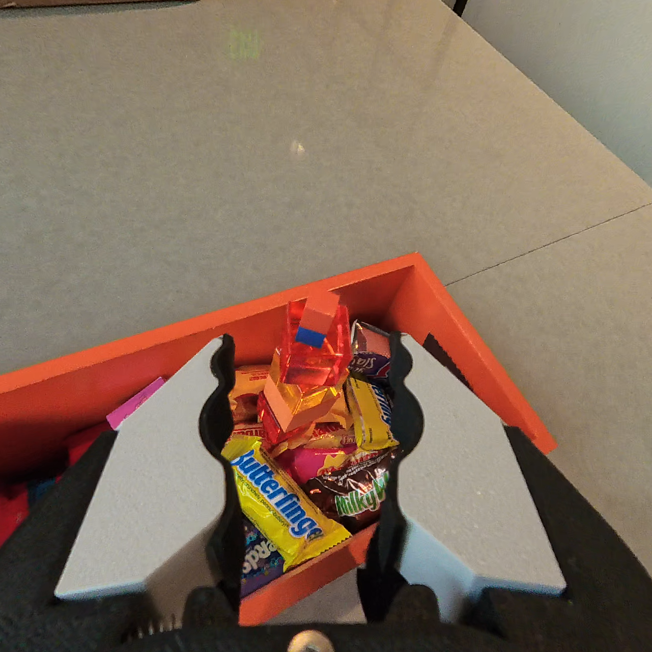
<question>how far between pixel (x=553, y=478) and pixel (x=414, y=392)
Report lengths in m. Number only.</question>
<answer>0.035</answer>
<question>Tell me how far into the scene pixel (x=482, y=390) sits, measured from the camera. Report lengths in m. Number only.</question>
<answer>0.213</answer>
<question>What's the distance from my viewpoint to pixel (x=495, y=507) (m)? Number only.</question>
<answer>0.071</answer>
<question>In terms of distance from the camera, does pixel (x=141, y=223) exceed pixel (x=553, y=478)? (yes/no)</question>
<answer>yes</answer>
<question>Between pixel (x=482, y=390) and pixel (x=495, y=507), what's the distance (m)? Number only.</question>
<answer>0.151</answer>
